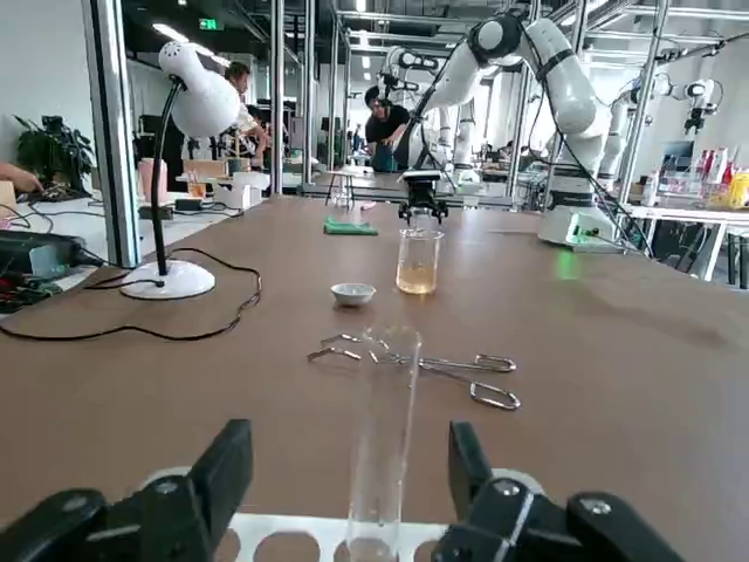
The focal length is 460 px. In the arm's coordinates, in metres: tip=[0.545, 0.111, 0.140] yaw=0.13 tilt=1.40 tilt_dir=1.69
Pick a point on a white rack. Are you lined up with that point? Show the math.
White rack: at (293, 540)
Where the gripper would land if it went straight down: (352, 434)
Offset right in the image ≈ -0.021 m
Offset up in the image ≈ -0.003 m
Image right, in the arm's axes = (cos(yaw), sin(yaw)) = (cos(0.13), sin(0.13)) = (0.992, 0.130)
Image up, in the arm's axes = (-sin(yaw), cos(yaw)) = (-0.130, 0.992)
Move = offset right × image right + offset up × image up = -0.021 × (0.992, 0.130) + (-0.003) × (-0.130, 0.992) = (-0.020, -0.006) m
Target = tip + move = (0.545, 0.111) + (-0.020, -0.006) = (0.525, 0.105) m
Distance to move = √((-0.020)² + (-0.006)²) = 0.021 m
Lined up (within 0.02 m)? 0.021 ≥ 0.02, so no
